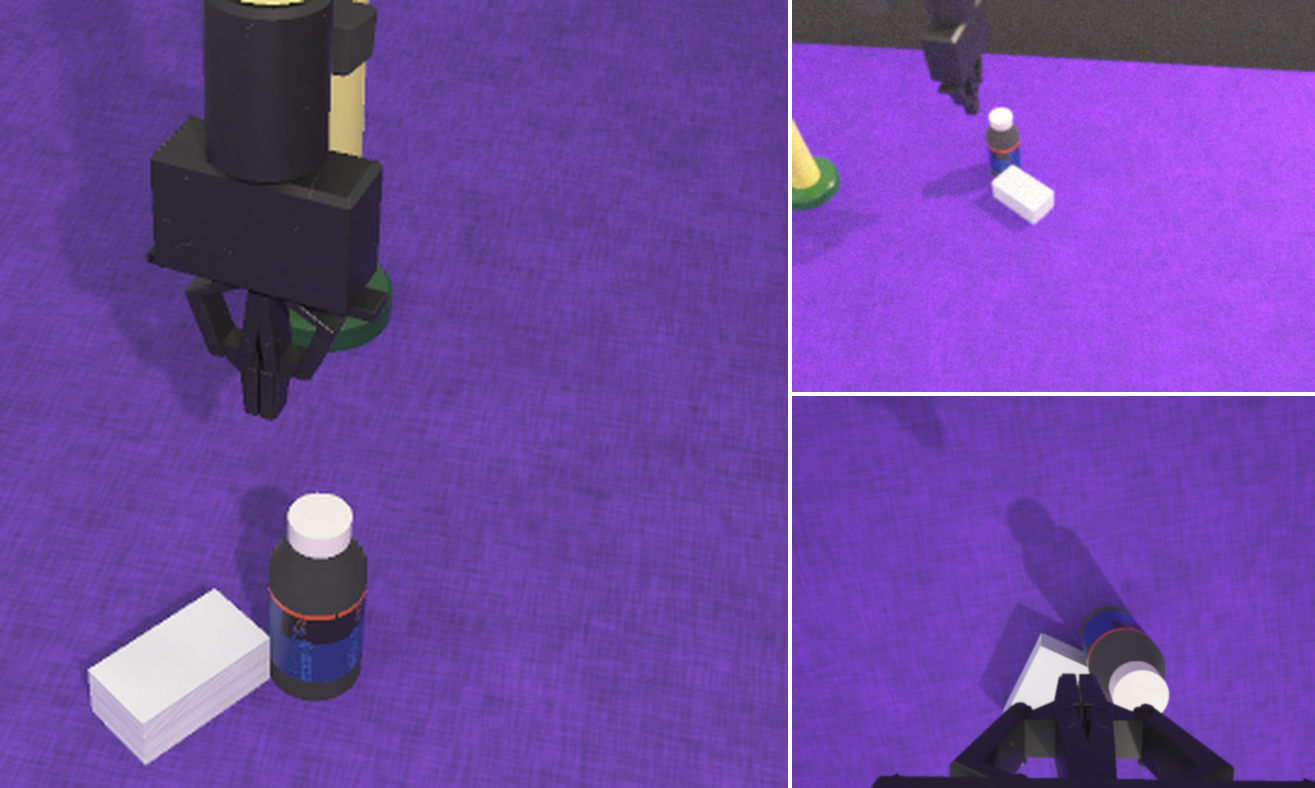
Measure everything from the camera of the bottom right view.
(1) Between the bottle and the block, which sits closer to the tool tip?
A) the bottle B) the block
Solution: A
